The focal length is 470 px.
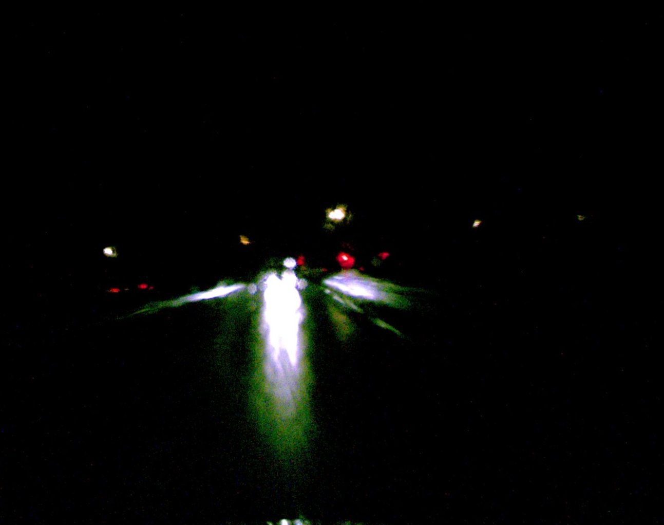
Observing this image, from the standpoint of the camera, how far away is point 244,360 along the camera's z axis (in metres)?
8.92

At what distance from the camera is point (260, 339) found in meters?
11.6

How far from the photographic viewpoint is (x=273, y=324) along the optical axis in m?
15.0

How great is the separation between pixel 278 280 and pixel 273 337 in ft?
118

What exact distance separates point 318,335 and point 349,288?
11.7 metres

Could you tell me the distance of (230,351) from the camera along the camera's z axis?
991 cm

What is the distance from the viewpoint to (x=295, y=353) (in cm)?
987

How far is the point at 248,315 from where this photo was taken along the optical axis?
1775 cm

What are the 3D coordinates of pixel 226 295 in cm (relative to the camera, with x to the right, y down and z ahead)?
(-635, 199, 2800)

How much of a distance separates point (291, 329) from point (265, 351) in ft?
11.3

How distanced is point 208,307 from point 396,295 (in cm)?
1138

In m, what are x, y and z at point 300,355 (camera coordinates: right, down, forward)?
(-0.65, 1.89, 9.57)

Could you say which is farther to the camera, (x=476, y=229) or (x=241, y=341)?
(x=476, y=229)

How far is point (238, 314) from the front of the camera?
732 inches

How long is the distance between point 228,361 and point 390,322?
6.20 m

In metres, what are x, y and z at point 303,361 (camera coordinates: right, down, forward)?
(-0.54, 1.87, 8.93)

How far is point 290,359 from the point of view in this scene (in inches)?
362

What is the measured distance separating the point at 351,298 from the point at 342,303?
1.12 meters

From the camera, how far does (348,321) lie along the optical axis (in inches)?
615
